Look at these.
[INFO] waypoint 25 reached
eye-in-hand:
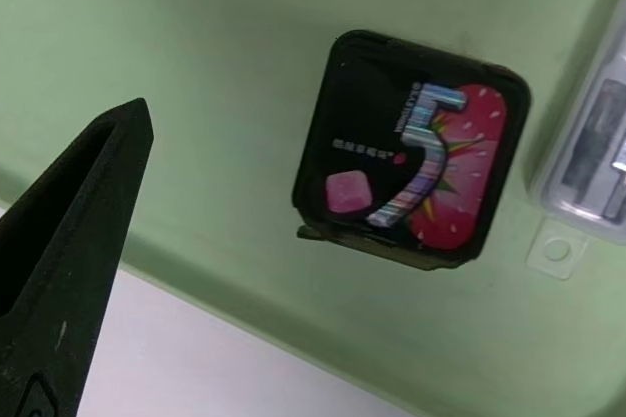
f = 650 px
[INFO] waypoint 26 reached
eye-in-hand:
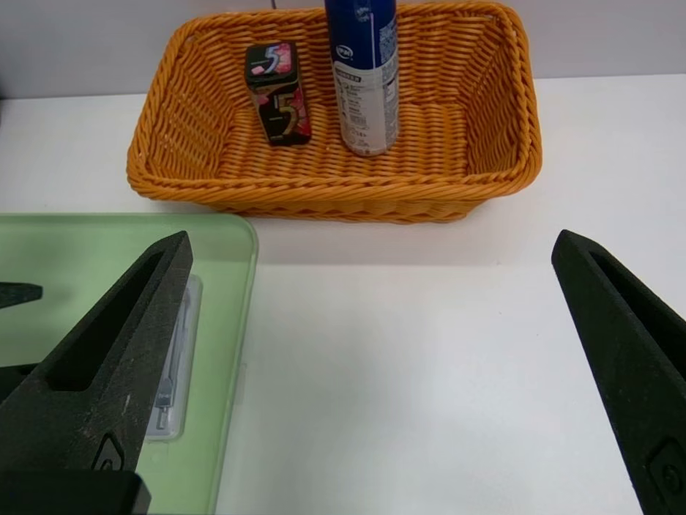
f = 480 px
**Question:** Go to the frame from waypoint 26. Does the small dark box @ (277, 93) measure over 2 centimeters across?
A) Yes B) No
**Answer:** A)

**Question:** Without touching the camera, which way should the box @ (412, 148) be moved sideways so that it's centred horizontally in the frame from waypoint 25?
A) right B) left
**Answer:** B)

